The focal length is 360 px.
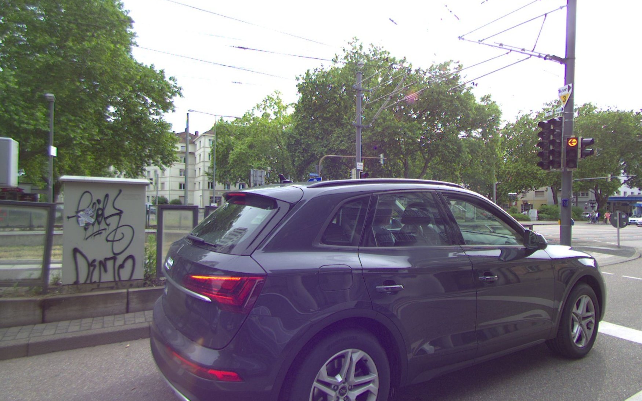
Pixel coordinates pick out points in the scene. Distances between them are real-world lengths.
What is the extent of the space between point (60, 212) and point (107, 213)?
438 millimetres

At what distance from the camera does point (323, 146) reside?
145ft

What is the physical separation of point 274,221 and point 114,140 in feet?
127

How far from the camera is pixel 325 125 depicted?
180ft

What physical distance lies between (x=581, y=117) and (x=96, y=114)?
69.9 m

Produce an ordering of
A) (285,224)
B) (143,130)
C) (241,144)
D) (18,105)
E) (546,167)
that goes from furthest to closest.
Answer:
(241,144) → (143,130) → (18,105) → (546,167) → (285,224)

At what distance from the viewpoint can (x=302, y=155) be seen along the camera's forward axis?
51.7m

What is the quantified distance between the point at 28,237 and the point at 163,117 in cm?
2372

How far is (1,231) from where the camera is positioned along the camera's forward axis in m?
10.4

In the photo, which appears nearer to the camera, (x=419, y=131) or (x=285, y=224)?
(x=285, y=224)

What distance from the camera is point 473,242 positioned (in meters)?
2.79

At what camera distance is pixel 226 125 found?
64468 millimetres

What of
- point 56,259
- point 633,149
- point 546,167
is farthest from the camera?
point 633,149

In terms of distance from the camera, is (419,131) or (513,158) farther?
(513,158)

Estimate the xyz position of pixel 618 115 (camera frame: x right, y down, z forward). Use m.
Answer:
(47.81, -13.04, 57.39)

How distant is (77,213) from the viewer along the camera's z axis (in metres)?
4.02

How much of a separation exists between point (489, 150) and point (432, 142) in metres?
7.45

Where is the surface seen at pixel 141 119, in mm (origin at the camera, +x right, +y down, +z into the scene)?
(-15394, -6652, 31196)

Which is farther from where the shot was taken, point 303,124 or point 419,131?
point 303,124

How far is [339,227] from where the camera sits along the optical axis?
2.46 m

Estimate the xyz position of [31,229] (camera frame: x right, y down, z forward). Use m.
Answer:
(-8.93, 0.87, 11.30)

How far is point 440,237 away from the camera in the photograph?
2749 mm

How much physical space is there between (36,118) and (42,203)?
23.8 meters
